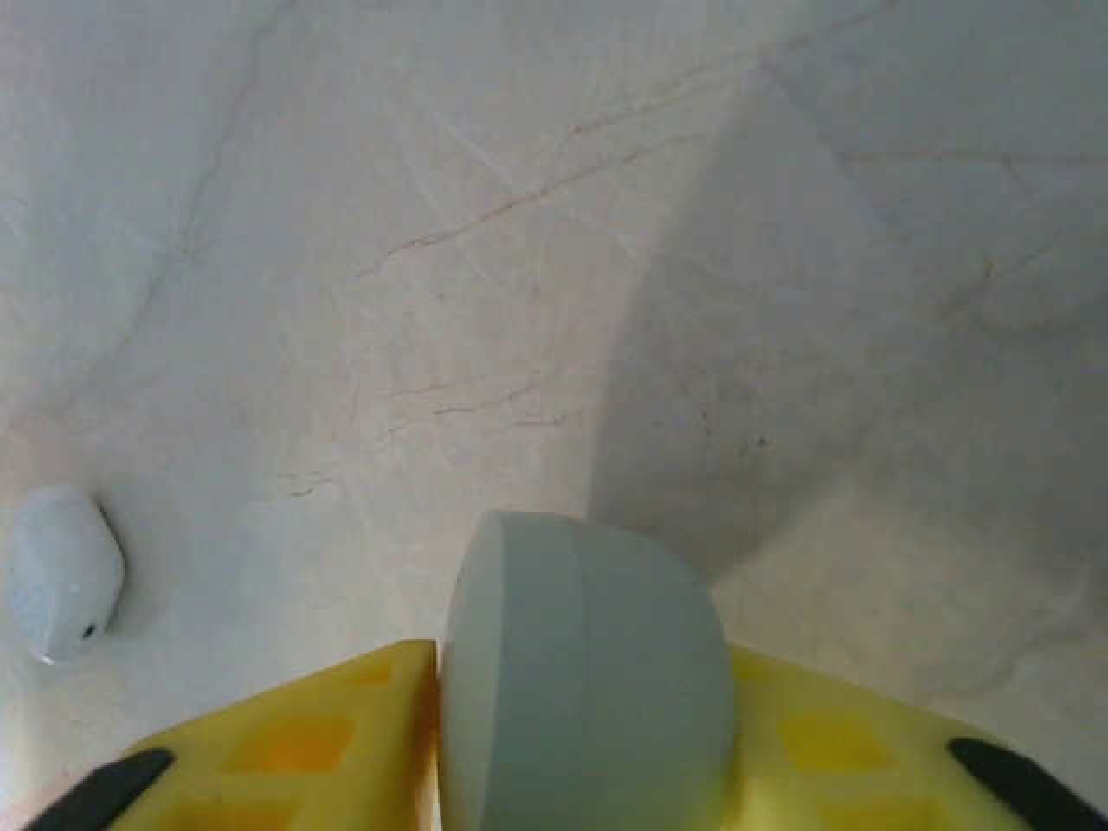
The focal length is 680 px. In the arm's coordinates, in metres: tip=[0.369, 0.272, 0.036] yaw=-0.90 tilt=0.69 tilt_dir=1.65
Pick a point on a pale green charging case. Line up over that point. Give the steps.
Pale green charging case: pixel (580, 676)
Spot straight below the gripper: (556, 674)
Offset right in the image ≈ 0.016 m
Offset up in the image ≈ 0.012 m
Image right, in the arm's axes = (cos(yaw), sin(yaw)) = (cos(-0.90), sin(-0.90)) = (0.622, -0.783)
Image up, in the arm's axes = (-sin(yaw), cos(yaw)) = (0.783, 0.622)
Move = offset right · image right + offset up · image up = 0.016 · (0.622, -0.783) + 0.012 · (0.783, 0.622) = (0.019, -0.005) m
New position = tip + move = (0.369, 0.272) + (0.019, -0.005) = (0.388, 0.267) m
Length of the move = √(0.019² + (-0.005)²) = 0.01965 m
Lined up to begin with (within 0.02 m)? 0.01965 < 0.02, so yes
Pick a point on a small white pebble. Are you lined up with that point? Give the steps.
Small white pebble: pixel (59, 570)
Spot straight below the gripper: (556, 674)
Offset right in the image ≈ -0.193 m
Offset up in the image ≈ -0.021 m (measured parallel to the ground, though from here the point appears above the landing spot)
Image right, in the arm's axes = (cos(yaw), sin(yaw)) = (cos(-0.90), sin(-0.90)) = (0.622, -0.783)
Image up, in the arm's axes = (-sin(yaw), cos(yaw)) = (0.783, 0.622)
Move = offset right · image right + offset up · image up = -0.193 · (0.622, -0.783) + (-0.021) · (0.783, 0.622) = (-0.136, 0.138) m
New position = tip + move = (0.369, 0.272) + (-0.136, 0.138) = (0.233, 0.410) m
Length of the move = √((-0.136)² + 0.138²) = 0.194 m
Lined up (within 0.02 m)? 0.194 ≥ 0.02, so no
